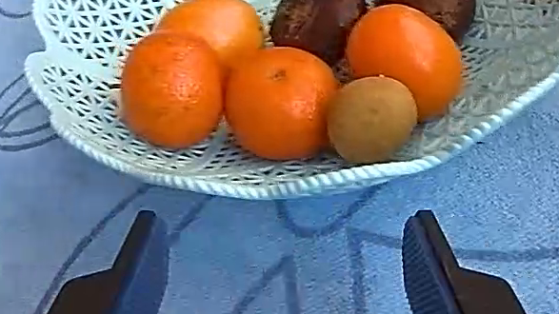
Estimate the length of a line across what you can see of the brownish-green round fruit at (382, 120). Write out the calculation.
Physical size ≈ 2.7 cm
Opposite edges: (328, 120), (417, 120)
Size in the image = 417 - 328 = 89 px
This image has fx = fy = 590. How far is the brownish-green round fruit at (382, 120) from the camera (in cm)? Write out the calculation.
Depth = focal length * physical size / size in the image = 590 * 2.7 / 89 = 17.9 cm
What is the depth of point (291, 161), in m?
0.189
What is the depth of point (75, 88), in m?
0.201
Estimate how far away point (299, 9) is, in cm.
22.0
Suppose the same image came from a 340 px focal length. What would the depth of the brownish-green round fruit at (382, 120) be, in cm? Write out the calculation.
Depth = focal length * physical size / size in the image = 340 * 2.7 / 89 = 10.3 cm
